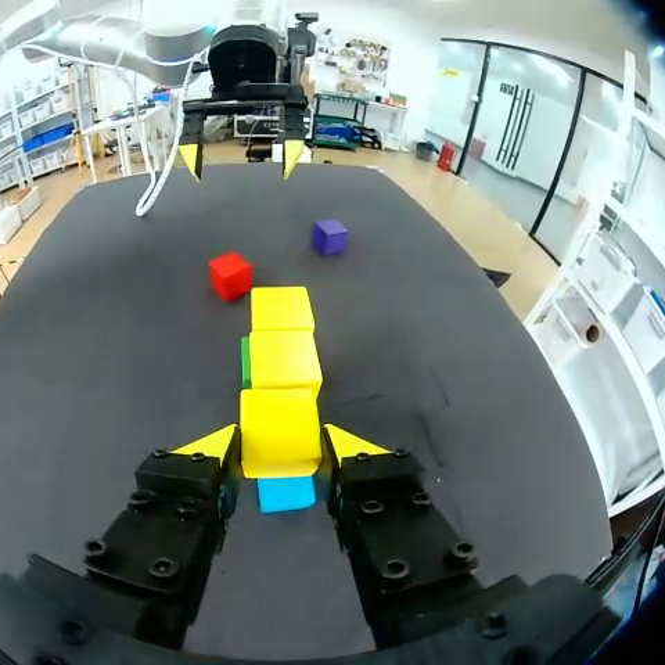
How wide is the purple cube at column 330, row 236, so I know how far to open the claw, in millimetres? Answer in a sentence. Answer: The physical width of the purple cube at column 330, row 236 comes out to 41 millimetres.
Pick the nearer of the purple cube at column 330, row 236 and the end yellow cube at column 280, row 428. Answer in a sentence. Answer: Out of the purple cube at column 330, row 236 and the end yellow cube at column 280, row 428, closest to the camera is the end yellow cube.
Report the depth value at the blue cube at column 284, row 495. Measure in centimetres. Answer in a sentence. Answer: Seen from the camera, the blue cube at column 284, row 495 lies at a depth of 13.7 centimetres.
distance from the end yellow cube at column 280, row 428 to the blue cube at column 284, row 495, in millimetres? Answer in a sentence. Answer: Taking depth into account, the end yellow cube at column 280, row 428 and the blue cube at column 284, row 495 are 64 millimetres apart.
